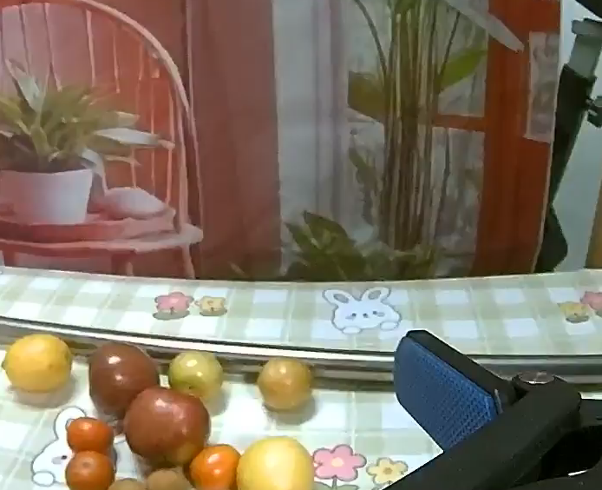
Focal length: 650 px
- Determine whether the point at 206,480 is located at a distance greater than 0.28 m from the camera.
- yes
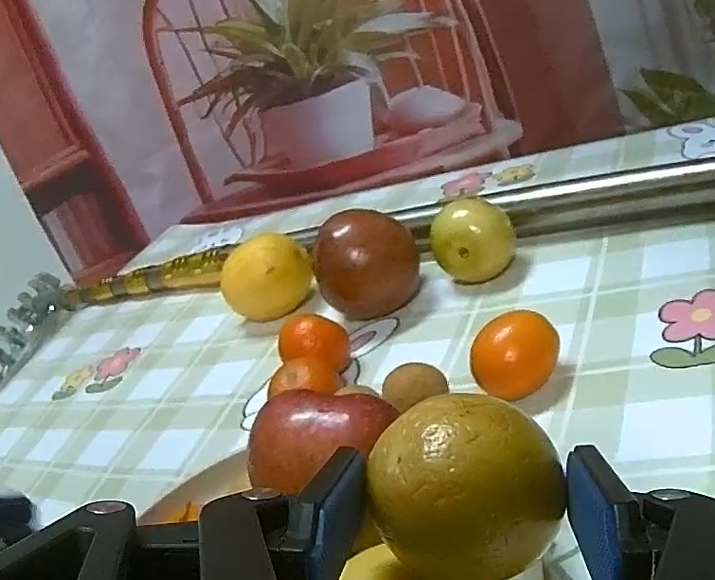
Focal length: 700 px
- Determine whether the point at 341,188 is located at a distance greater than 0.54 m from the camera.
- yes
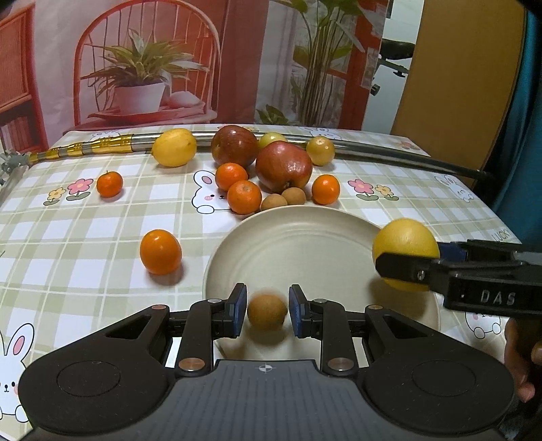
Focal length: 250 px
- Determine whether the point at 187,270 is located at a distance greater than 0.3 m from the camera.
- no
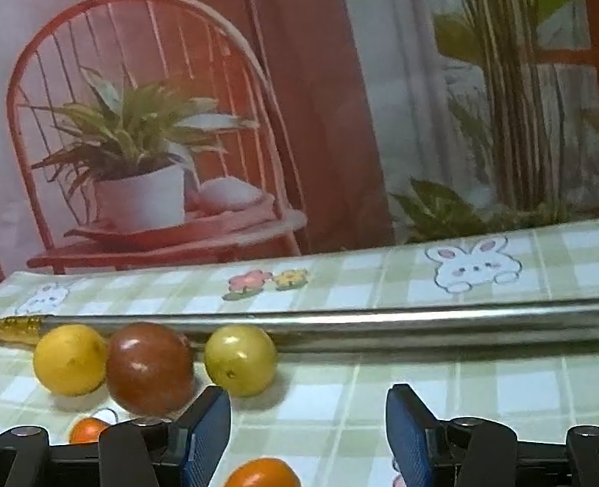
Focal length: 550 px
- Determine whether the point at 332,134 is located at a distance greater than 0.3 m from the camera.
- yes
